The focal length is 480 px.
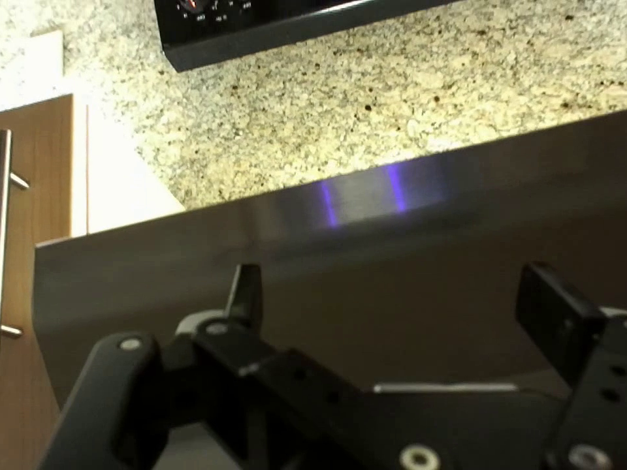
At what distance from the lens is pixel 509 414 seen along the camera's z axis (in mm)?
90

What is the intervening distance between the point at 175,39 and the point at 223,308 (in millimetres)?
647

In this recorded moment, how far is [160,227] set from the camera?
219mm

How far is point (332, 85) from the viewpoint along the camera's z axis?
2.615 ft

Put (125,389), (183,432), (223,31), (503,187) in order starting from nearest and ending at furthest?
(125,389)
(503,187)
(183,432)
(223,31)

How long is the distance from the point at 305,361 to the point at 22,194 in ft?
1.273

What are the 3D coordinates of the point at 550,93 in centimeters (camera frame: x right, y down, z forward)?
(36.7, -22.0, 75.1)

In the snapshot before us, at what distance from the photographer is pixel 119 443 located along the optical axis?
0.080m

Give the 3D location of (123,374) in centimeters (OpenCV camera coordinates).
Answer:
(-3.9, 2.8, 9.7)

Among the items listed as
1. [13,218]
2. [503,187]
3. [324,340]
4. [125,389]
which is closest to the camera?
[125,389]

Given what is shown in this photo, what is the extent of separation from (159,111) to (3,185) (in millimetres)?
500

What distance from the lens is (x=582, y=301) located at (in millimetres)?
132

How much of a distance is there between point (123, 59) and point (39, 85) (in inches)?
6.36

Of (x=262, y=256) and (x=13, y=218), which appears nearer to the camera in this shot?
(x=262, y=256)

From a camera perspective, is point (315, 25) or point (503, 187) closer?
point (503, 187)

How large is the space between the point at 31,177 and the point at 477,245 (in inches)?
14.38

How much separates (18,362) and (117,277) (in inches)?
7.87

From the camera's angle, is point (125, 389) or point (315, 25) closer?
point (125, 389)

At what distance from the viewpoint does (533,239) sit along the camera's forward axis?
0.223 m

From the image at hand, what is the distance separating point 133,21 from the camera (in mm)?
894

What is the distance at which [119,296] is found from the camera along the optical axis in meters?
0.215

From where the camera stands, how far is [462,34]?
2.639 ft

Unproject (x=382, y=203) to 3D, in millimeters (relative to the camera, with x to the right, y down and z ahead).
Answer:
(31, -14, 216)
